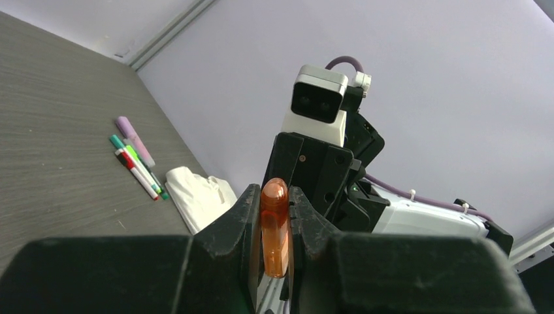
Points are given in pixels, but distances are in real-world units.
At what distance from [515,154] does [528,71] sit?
0.200 metres

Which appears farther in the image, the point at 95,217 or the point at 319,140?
the point at 95,217

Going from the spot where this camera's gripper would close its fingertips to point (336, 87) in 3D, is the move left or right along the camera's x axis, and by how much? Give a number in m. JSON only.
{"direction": "right", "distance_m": 0.050}

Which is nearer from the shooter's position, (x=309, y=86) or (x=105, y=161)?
(x=309, y=86)

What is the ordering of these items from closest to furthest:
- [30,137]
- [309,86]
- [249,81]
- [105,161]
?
1. [309,86]
2. [30,137]
3. [105,161]
4. [249,81]

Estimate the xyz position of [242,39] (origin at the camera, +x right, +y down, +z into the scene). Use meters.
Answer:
(-0.097, -0.333, 0.786)

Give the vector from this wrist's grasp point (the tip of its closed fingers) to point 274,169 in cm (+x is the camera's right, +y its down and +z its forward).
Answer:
(0.1, -0.9, 8.4)

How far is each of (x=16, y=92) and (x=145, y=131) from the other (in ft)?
0.831

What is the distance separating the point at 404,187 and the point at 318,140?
0.577m

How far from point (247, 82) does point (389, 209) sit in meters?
0.565

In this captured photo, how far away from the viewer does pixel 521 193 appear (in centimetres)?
68.6

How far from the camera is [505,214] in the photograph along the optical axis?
69.4cm

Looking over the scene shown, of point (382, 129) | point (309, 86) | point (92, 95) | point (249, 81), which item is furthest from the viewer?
point (249, 81)

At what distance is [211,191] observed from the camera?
26.04 inches

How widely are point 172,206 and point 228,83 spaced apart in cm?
40.0

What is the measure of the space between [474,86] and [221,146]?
0.675 meters

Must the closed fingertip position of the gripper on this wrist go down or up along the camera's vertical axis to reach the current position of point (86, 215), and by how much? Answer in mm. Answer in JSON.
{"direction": "down", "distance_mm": 57}

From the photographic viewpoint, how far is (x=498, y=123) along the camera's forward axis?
0.687 meters

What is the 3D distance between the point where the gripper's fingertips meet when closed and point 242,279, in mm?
81

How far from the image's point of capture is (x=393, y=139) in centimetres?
72.7

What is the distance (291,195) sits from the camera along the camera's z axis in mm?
125

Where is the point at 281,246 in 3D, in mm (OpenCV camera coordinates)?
(2, 41, 130)

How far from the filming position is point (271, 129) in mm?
783

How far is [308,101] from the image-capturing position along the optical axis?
0.239 m

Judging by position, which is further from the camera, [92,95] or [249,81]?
[249,81]

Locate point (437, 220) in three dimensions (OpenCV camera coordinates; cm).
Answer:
(21.5, 8.2, 37.6)

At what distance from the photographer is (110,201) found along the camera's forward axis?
1.365 feet
